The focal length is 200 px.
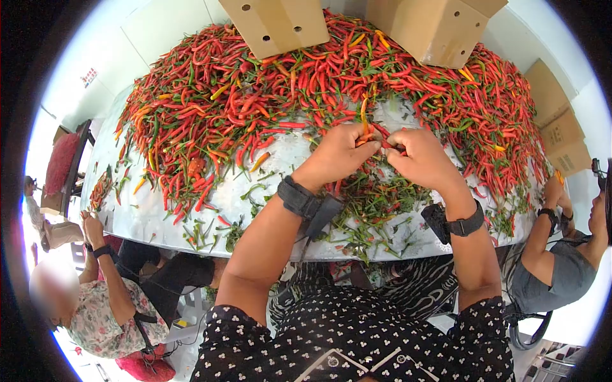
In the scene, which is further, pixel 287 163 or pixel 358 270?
pixel 358 270

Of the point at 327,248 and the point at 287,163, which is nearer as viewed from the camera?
the point at 327,248

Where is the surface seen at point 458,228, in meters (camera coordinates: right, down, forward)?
(0.191, 0.037, 0.228)

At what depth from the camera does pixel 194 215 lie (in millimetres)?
326

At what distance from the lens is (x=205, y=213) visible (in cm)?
32.7

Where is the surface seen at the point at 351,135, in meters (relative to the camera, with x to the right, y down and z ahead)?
(0.038, -0.091, 0.253)

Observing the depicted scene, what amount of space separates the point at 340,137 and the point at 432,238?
25.8 cm

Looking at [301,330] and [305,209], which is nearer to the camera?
[301,330]

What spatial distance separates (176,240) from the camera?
31.5 centimetres

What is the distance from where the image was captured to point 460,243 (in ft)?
0.77

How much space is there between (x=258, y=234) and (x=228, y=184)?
149 millimetres

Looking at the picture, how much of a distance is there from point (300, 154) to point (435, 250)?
1.037 ft

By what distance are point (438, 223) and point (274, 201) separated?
0.814ft

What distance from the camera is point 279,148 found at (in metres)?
0.36

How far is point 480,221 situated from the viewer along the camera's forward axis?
0.686 feet

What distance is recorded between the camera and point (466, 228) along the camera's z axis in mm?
217

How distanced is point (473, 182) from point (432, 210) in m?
0.20

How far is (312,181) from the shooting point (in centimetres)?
26.1

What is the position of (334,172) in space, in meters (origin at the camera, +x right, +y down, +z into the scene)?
(0.014, -0.039, 0.259)

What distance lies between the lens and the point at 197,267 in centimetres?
63.6

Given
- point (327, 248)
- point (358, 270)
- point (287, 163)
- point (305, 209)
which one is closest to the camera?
point (305, 209)

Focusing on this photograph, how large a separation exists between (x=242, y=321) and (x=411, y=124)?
0.48 metres

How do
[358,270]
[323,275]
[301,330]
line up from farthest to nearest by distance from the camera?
[358,270] → [323,275] → [301,330]
